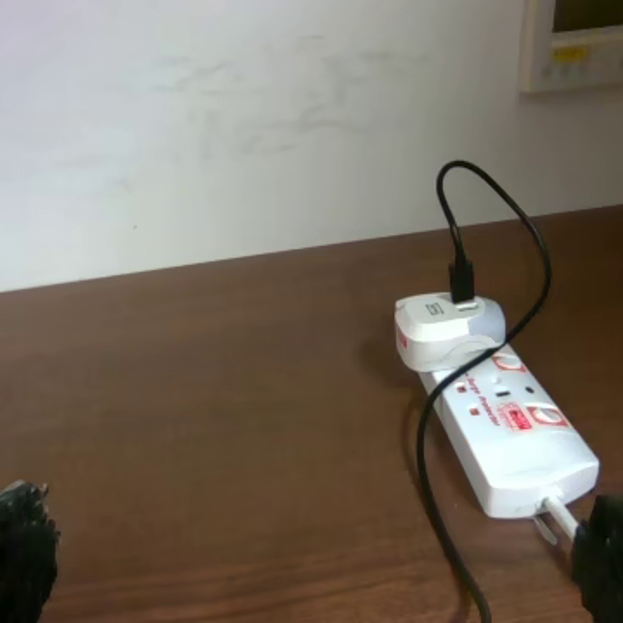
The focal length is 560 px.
[INFO] the charger at <462, 276> side-to-side offset: Right 3.6 inches
[INFO] depth at the white plug adapter at <445, 329>: 14.4 inches
[INFO] the white plug adapter at <445, 329> L/R: Right
[INFO] the charger at <462, 276> range from camera: 14.7 inches
